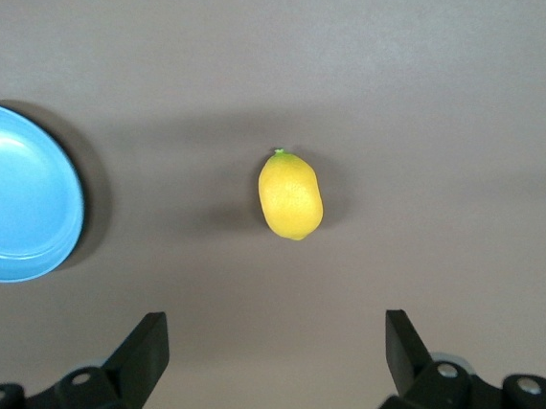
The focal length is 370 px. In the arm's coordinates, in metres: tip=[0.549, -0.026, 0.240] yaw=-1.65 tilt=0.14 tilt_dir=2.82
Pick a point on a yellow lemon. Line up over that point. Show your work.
Yellow lemon: at (291, 195)
Where the gripper would land: (295, 195)
Offset right in the picture ≈ -0.004 m
Offset up in the picture ≈ 0.000 m
Picture right, in the arm's axes = (cos(yaw), sin(yaw)) = (cos(-1.65), sin(-1.65)) = (-0.079, -0.997)
Picture up, in the arm's axes = (-sin(yaw), cos(yaw)) = (0.997, -0.079)
Move = offset right · picture right + offset up · picture up = -0.004 · (-0.079, -0.997) + 0.000 · (0.997, -0.079) = (0.000, 0.004) m
New position = tip + move = (0.549, -0.026) + (0.000, 0.004) = (0.549, -0.022) m
Length of the move = √(0.000² + 0.004²) = 0.004 m
Already lined up (within 0.02 m)? 0.004 < 0.02, so yes
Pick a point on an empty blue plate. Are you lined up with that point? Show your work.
Empty blue plate: at (33, 198)
Where the gripper would land: (295, 195)
Offset right in the picture ≈ -0.287 m
Offset up in the picture ≈ -0.019 m
Picture right, in the arm's axes = (cos(yaw), sin(yaw)) = (cos(-1.65), sin(-1.65)) = (-0.079, -0.997)
Picture up, in the arm's axes = (-sin(yaw), cos(yaw)) = (0.997, -0.079)
Move = offset right · picture right + offset up · picture up = -0.287 · (-0.079, -0.997) + (-0.019) · (0.997, -0.079) = (0.004, 0.288) m
New position = tip + move = (0.549, -0.026) + (0.004, 0.288) = (0.553, 0.262) m
Length of the move = √(0.004² + 0.288²) = 0.288 m
Lined up (within 0.02 m)? 0.288 ≥ 0.02, so no
